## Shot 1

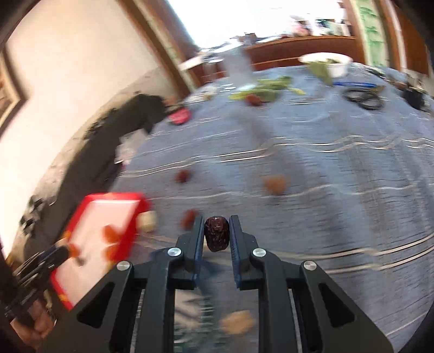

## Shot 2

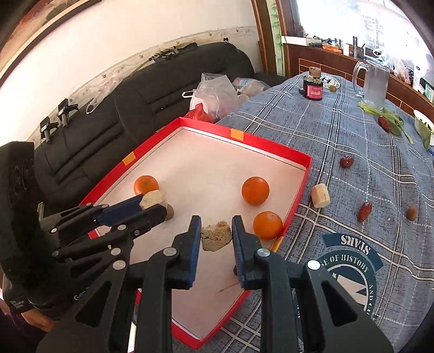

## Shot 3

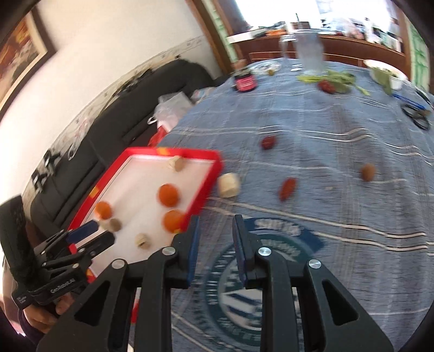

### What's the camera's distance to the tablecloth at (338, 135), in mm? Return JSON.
{"value_mm": 206}

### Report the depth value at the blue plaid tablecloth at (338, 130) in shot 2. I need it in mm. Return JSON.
{"value_mm": 262}

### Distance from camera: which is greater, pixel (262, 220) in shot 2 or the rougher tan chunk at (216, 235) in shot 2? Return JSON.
{"value": "pixel (262, 220) in shot 2"}

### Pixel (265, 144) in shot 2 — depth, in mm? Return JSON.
{"value_mm": 243}

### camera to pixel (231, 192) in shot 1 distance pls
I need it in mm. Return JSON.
{"value_mm": 214}

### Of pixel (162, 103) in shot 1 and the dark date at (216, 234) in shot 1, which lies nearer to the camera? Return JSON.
{"value": "dark date at (216, 234) in shot 1"}

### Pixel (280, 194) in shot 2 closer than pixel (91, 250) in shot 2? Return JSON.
{"value": false}

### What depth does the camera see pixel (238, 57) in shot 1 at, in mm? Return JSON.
{"value_mm": 341}

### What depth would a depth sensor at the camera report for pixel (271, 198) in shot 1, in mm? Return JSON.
{"value_mm": 186}

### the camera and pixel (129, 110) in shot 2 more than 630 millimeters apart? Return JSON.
{"value": true}

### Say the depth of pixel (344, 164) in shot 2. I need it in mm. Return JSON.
{"value_mm": 202}

